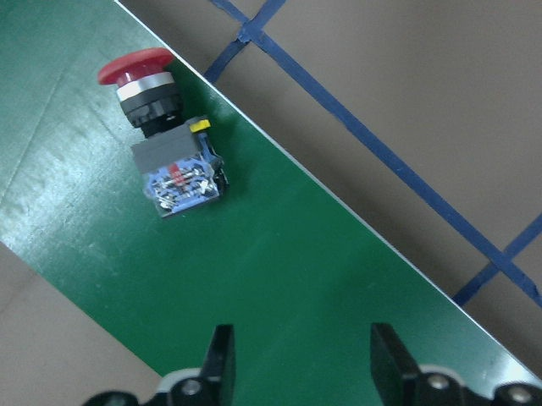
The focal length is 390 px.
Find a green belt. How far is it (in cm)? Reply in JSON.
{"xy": [279, 271], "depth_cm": 22.5}
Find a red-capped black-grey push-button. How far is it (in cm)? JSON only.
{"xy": [170, 149], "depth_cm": 19.6}
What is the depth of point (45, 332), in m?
0.316
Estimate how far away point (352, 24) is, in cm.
26.8
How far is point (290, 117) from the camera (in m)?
0.280
